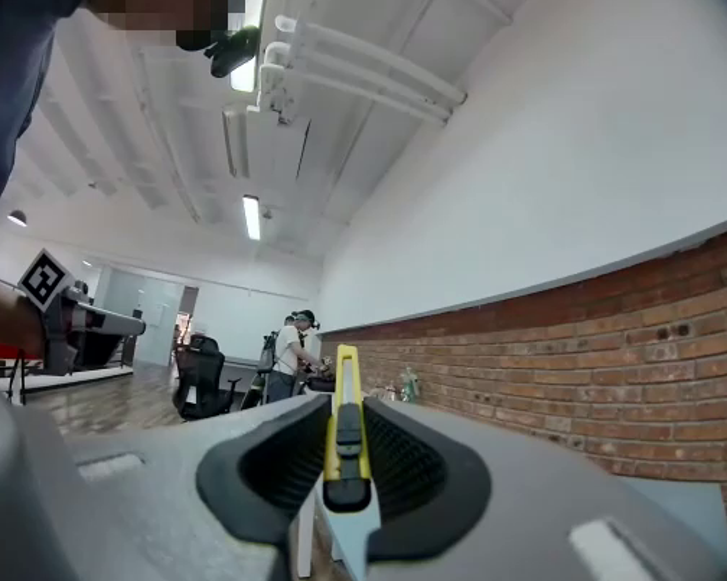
**Which is further into the scene, the utility knife at pixel (345, 426) or the spot at pixel (194, 142)?**
The spot at pixel (194, 142).

**Check if the spot at pixel (191, 356) is closer to camera than the spot at pixel (470, 117). Write 1 for yes and 0 for no.**
0

**The spot at pixel (472, 234) is how far from the camera?**
3.3 ft.

**Estimate the camera's range to the spot at pixel (159, 342).**
10.4 ft.

**How far does the camera sit from the spot at pixel (263, 359)?**
5.9 ft.

**What distance separates the spot at pixel (286, 300) from the camera?**
13.2 ft.

**Estimate how far the spot at pixel (286, 300) lies from the utility knife at pixel (345, 426) in the physical scene.**
13.7 ft.

